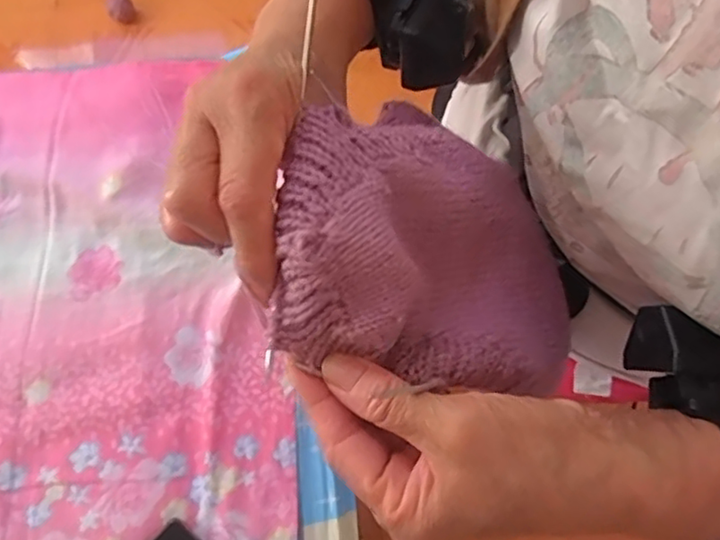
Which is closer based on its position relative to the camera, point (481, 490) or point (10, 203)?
point (481, 490)

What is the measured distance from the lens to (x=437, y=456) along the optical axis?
0.227m

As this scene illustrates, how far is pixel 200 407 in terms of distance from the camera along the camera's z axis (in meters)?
0.749

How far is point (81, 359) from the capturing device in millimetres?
755

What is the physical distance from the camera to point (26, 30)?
1.426 m

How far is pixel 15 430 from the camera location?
74.0 centimetres

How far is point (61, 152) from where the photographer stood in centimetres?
80.9

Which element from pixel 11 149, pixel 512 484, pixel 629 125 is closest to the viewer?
pixel 512 484

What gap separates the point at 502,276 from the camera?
12.20 inches

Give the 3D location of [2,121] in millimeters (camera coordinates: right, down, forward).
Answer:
(-449, -186, 827)

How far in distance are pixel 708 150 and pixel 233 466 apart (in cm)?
64.3

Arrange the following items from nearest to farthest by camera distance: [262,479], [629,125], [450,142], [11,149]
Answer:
[629,125] < [450,142] < [262,479] < [11,149]

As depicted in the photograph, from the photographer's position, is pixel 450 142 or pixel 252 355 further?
pixel 252 355

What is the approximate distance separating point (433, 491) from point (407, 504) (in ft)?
0.038

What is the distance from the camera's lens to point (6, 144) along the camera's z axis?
32.06 inches

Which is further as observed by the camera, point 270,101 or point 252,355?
point 252,355

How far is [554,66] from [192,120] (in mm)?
142

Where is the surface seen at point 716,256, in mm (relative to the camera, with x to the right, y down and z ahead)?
(128, -5, 222)

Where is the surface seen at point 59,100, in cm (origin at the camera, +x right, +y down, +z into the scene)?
(-38.2, -21.4, 83.6)

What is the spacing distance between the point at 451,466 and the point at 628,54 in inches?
6.38

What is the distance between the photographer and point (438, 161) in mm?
288

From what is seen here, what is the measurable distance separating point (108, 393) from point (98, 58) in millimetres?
939

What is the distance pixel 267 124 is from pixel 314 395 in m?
0.104
